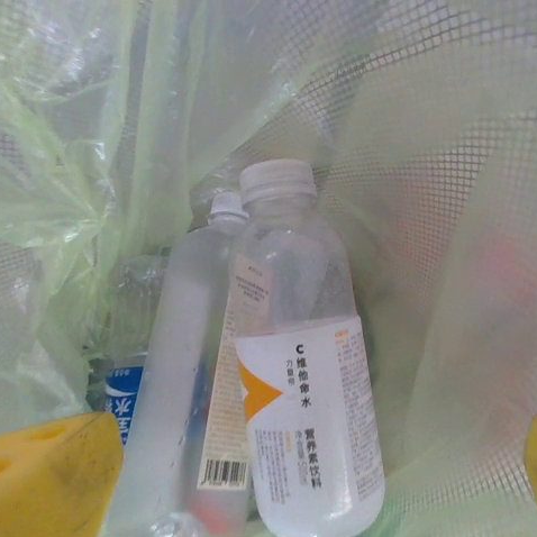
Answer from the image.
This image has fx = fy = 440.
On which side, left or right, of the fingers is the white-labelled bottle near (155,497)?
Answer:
I'm going with left.
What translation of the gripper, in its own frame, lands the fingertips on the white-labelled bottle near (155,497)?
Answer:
You'd move 8.3 cm to the left, 13.3 cm down and 6.5 cm forward.
